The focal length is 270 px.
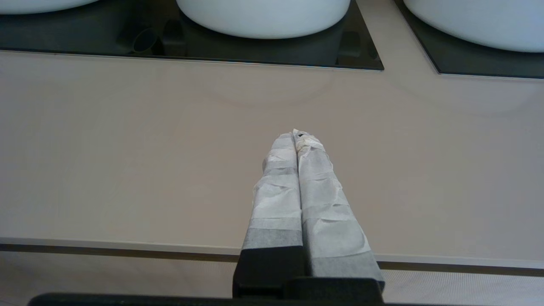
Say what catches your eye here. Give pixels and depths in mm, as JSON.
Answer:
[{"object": "beige counter", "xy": [127, 149], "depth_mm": 288}]

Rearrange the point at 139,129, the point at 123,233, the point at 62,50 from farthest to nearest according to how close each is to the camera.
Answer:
1. the point at 62,50
2. the point at 139,129
3. the point at 123,233

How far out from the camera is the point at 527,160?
0.29 m

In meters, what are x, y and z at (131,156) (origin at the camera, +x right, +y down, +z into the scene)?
(-0.148, 0.003, 0.283)

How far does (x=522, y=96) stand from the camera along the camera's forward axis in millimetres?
362

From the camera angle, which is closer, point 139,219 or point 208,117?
point 139,219

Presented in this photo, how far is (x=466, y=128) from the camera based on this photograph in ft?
1.06

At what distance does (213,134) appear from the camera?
305mm

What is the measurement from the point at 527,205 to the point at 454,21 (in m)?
0.30

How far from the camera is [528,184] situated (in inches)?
10.86

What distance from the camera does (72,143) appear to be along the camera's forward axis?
0.954 feet

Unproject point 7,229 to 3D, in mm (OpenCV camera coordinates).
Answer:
(-228, 65, 231)

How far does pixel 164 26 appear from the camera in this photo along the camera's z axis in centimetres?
44.1

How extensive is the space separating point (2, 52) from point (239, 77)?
0.34m

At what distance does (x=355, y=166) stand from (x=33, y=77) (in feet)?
1.39

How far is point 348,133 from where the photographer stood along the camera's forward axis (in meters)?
0.31

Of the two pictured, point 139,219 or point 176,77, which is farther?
point 176,77

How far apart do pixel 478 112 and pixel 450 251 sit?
8.06 inches
